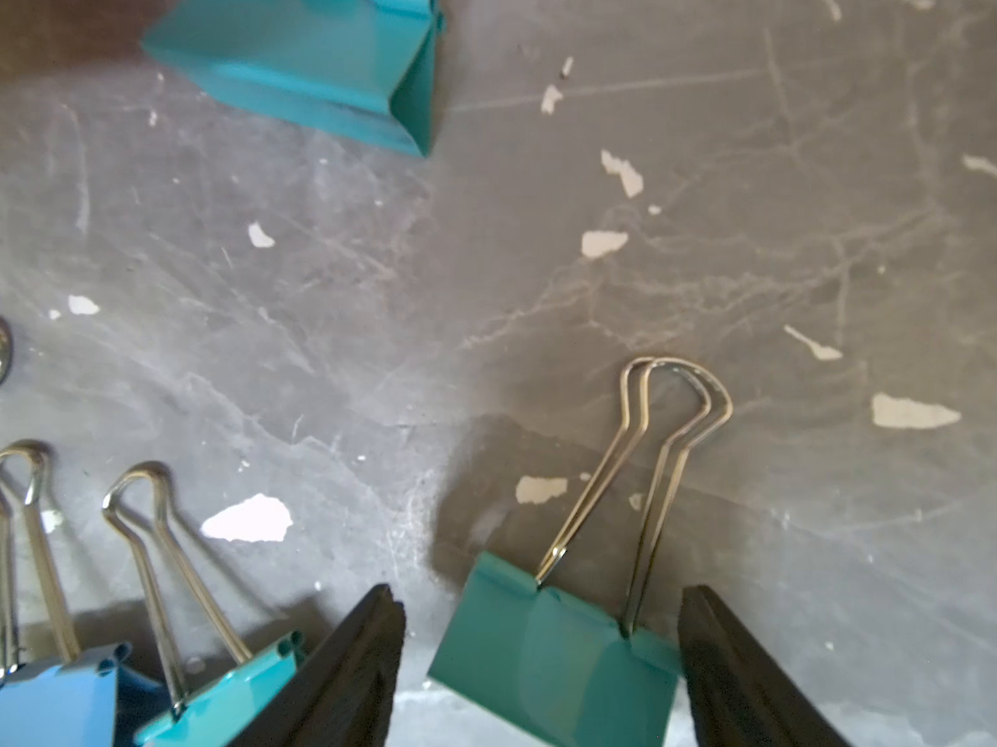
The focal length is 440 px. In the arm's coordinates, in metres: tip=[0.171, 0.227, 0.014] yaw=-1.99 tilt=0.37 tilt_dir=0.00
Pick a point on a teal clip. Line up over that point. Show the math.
Teal clip: pixel (557, 662)
Going straight down, the gripper lands at: (535, 606)
Offset right in the image ≈ 0.005 m
Offset up in the image ≈ -0.007 m
Image right, in the arm's axes = (cos(yaw), sin(yaw)) = (cos(-1.99), sin(-1.99)) = (-0.407, -0.913)
Image up, in the arm's axes = (-sin(yaw), cos(yaw)) = (0.913, -0.407)
Move = offset right · image right + offset up · image up = 0.005 · (-0.407, -0.913) + (-0.007) · (0.913, -0.407) = (-0.008, -0.002) m
New position = tip + move = (0.171, 0.227) + (-0.008, -0.002) = (0.163, 0.225) m
Distance to move = √((-0.008)² + (-0.002)²) = 0.008 m
Lined up before the move (within 0.02 m)? 0.008 < 0.02, so yes
